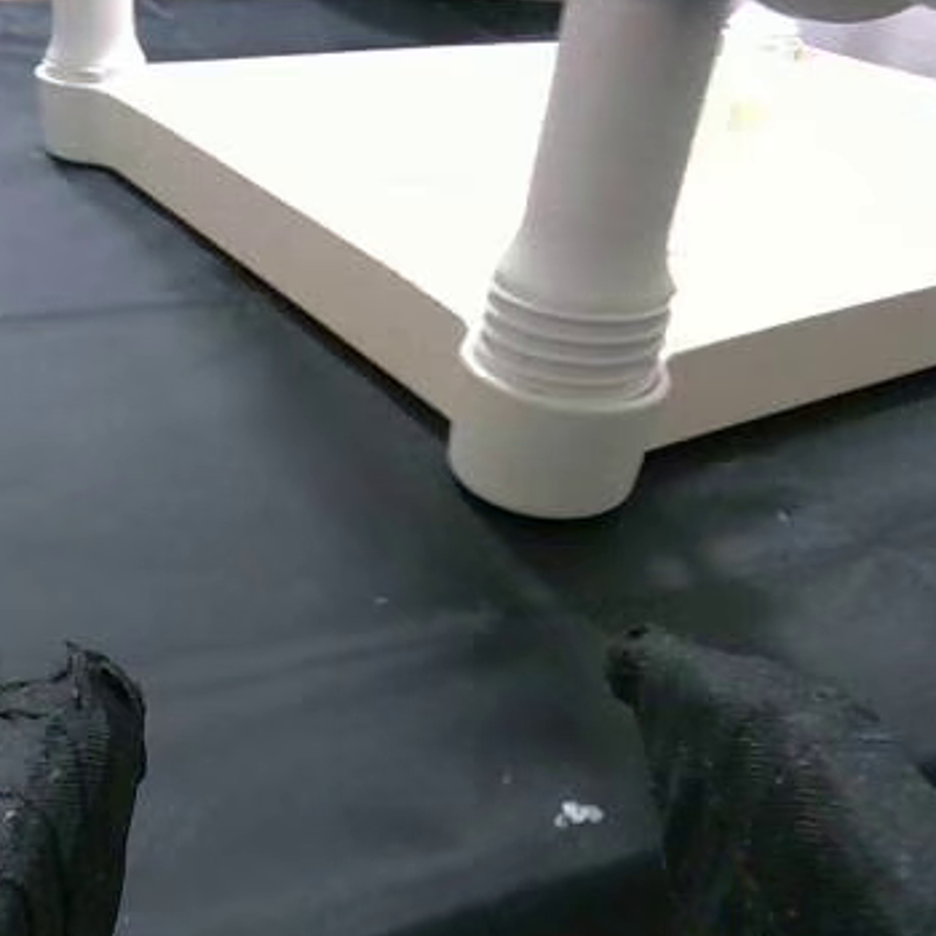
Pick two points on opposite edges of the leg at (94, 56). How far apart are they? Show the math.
True size ≈ 4.4 cm
Endpoints: (46, 56), (143, 56)
Size in the image = 143 - 46 = 97 px
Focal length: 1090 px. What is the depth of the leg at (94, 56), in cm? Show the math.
Depth = focal length * true size / size in the image = 1090 * 4.4 / 97 = 49.4 cm
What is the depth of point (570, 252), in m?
0.259
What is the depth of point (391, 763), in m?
0.227
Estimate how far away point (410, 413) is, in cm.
34.8
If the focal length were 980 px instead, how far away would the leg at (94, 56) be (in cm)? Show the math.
Depth = focal length * true size / size in the image = 980 * 4.4 / 97 = 44.5 cm
